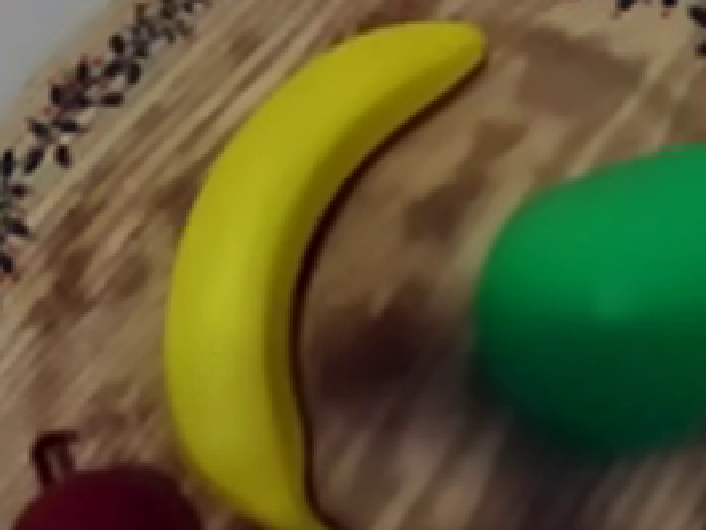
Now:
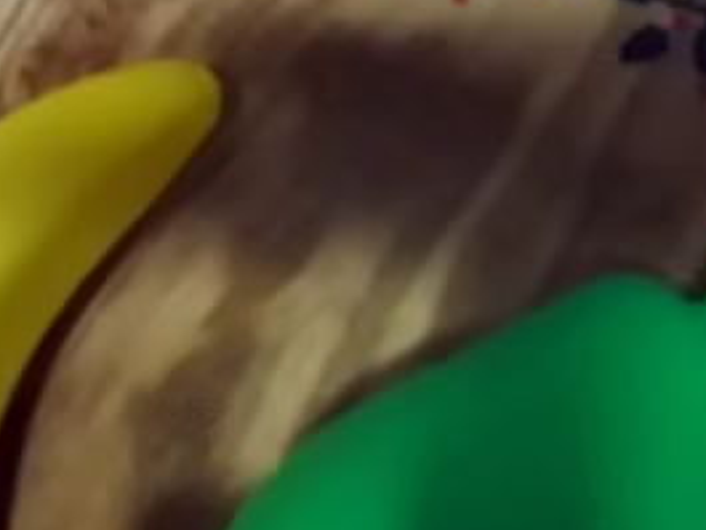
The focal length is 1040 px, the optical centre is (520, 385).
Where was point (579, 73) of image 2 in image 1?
[673, 58]
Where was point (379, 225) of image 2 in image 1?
[562, 126]
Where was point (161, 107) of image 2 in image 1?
[458, 42]
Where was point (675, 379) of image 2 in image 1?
out of view
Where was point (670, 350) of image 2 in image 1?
out of view
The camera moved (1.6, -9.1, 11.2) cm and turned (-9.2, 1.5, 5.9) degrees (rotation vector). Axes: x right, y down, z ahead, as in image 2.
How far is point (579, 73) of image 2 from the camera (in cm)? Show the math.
Match in image 1: (673, 58)
Lens distortion: too large to triangulate
Depth by eye ~ 14.5 cm
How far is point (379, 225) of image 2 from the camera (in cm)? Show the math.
Match in image 1: (562, 126)
Lens distortion: small
Without the rotation = (562, 126) rotated by (9.2, -1.5, -5.9) degrees = (499, -62)
Disparity in y = -62 - 225 = -287 px
Pixels from centre = -62 - 385 = -447 px
Depth = (focal length * move down - pixels from centre * move ahead) / disparity = (1040 * (-9.1) - (-447) * 11.2) / (-287) = (-9464 - (-5006.4)) / (-287) = -4457.6 / (-287) = 15.5 cm
